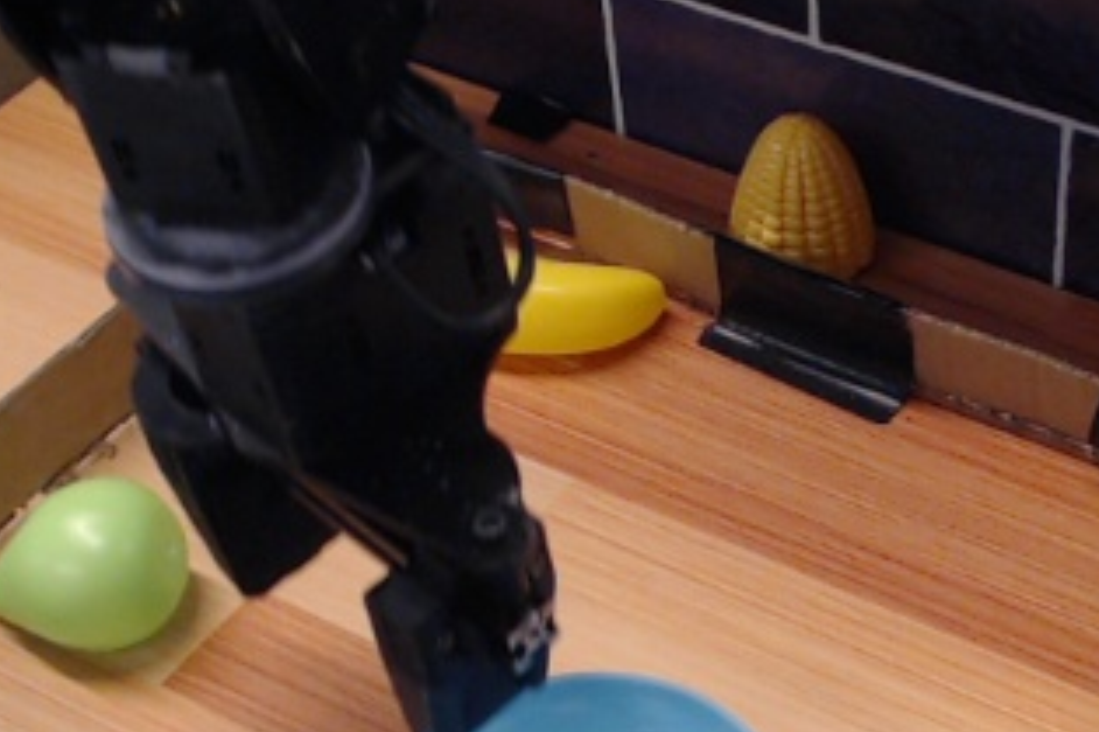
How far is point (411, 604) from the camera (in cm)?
33.8
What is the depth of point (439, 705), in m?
0.36
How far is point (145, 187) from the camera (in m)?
0.30
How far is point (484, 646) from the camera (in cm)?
35.2
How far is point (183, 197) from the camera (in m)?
0.30
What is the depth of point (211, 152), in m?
0.29
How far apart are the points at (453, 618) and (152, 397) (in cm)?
7.4
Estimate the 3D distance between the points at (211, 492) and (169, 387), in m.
0.02
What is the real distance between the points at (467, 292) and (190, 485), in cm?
7.3
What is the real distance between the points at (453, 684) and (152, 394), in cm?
7.7
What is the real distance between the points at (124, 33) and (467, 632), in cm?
11.0
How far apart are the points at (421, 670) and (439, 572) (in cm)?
1.9
